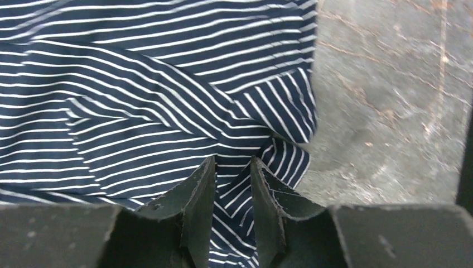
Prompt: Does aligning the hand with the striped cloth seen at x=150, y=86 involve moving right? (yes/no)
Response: no

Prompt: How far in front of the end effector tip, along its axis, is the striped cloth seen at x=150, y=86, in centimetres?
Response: 3.4 centimetres

